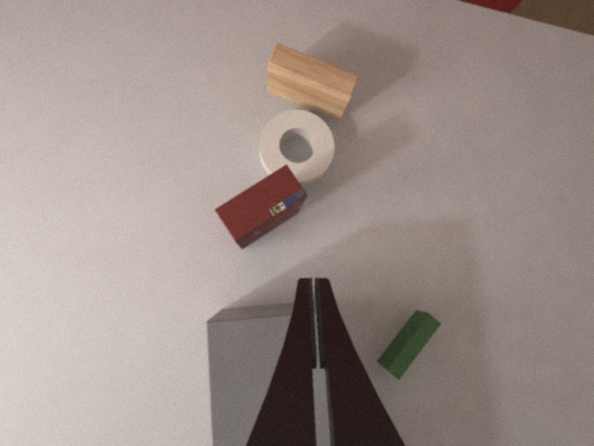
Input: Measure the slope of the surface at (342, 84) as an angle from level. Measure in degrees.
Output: Approximately 0 degrees.
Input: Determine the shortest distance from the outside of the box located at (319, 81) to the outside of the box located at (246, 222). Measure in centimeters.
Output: Approximately 8.2 centimetres.
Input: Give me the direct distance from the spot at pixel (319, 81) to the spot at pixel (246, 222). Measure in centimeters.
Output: Approximately 13.6 centimetres.
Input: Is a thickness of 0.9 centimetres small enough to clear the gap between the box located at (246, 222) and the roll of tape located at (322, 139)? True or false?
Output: False.
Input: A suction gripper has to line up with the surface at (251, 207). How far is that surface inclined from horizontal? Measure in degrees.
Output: Approximately 0 degrees.
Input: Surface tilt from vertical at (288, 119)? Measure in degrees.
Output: Approximately 90 degrees.
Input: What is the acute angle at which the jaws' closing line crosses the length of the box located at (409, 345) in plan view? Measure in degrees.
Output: Approximately 50 degrees.
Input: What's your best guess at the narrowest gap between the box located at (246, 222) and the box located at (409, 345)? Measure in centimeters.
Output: Approximately 13.7 centimetres.
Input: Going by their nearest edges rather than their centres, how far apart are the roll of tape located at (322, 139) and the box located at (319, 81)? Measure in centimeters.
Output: Approximately 1.1 centimetres.
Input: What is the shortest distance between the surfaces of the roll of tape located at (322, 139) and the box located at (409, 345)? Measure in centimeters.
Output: Approximately 14.7 centimetres.
